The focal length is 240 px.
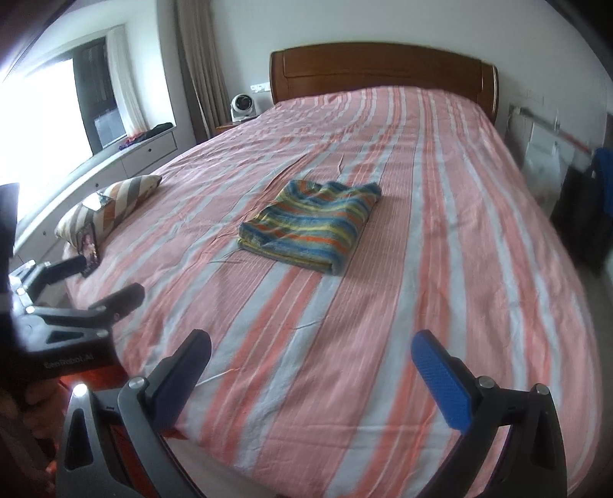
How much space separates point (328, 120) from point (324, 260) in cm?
112.9

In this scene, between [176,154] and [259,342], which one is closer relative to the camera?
[259,342]

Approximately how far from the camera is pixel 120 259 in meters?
0.416

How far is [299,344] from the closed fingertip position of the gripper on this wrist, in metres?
0.151

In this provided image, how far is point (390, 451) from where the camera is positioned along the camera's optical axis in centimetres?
17.0

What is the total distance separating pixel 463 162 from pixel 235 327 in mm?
873

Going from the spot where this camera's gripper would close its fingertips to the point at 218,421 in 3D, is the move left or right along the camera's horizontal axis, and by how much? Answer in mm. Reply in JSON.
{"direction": "left", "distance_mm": 102}

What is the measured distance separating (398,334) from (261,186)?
1.552 ft

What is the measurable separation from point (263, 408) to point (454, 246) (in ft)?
1.289

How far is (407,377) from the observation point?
0.224m

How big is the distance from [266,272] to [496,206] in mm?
554

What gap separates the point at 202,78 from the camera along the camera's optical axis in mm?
1626

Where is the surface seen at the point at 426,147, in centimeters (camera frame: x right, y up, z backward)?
(46.4, 45.5, -76.4)

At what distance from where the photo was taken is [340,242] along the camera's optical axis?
1.172ft

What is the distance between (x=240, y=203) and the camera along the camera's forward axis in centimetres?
52.3

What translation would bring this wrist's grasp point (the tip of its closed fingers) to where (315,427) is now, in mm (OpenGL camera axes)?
(6, -131, -70)

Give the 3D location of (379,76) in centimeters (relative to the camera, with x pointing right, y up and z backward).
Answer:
(52.4, 139.3, -128.7)

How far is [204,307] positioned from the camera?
1.043ft

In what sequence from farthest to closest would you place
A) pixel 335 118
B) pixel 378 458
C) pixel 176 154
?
pixel 176 154 → pixel 335 118 → pixel 378 458

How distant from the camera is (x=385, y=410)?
0.202m

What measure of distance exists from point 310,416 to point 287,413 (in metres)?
0.025

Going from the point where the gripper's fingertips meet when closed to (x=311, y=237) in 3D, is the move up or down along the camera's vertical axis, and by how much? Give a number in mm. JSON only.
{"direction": "up", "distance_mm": 78}

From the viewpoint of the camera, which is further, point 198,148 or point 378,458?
point 198,148

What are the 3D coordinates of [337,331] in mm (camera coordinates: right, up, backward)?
(35, -83, -277)

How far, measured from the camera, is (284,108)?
1.532 meters

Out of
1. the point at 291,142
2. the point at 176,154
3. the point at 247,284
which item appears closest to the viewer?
the point at 247,284

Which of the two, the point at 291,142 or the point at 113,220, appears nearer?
the point at 113,220
